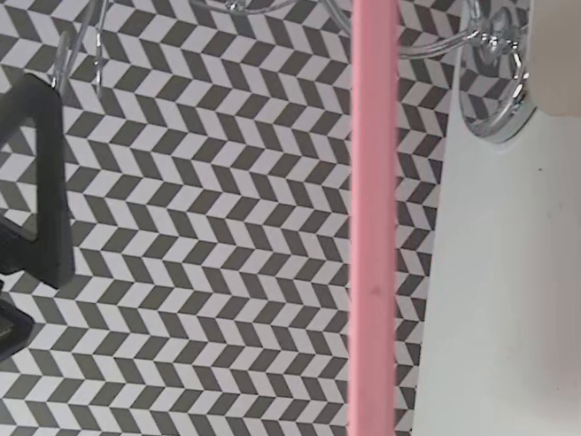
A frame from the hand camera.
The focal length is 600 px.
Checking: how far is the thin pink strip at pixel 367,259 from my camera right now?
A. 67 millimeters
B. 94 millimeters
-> A. 67 millimeters
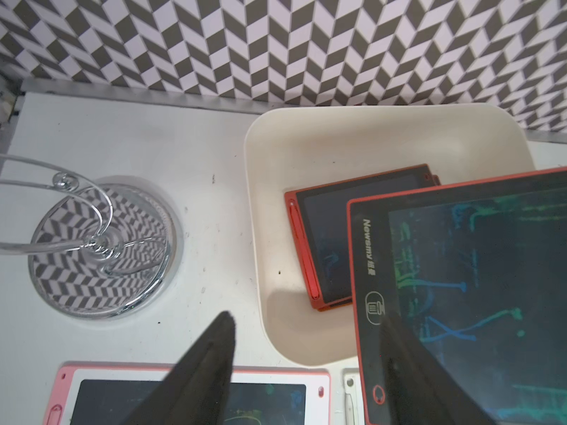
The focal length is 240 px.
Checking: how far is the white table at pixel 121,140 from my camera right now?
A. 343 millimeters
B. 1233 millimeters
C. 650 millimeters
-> A. 343 millimeters
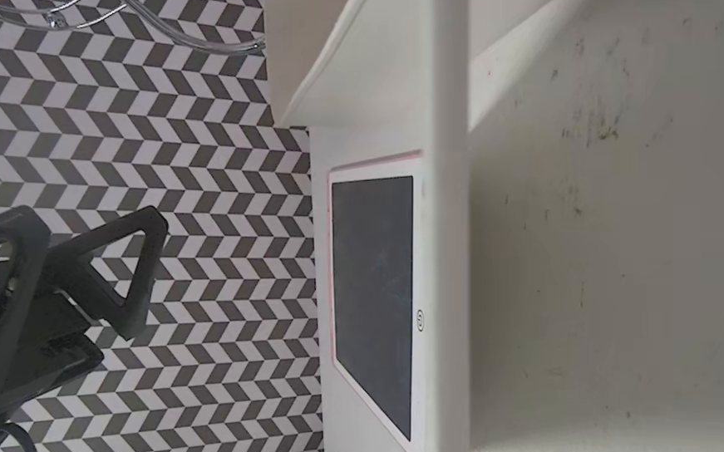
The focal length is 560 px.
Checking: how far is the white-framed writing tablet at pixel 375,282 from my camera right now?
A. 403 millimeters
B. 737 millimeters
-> A. 403 millimeters
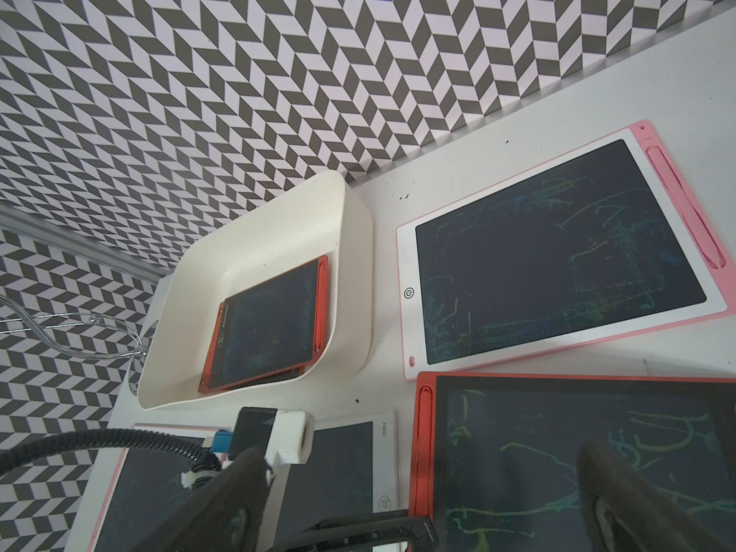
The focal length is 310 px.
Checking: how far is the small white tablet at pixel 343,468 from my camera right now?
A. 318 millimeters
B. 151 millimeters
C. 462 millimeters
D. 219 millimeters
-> A. 318 millimeters
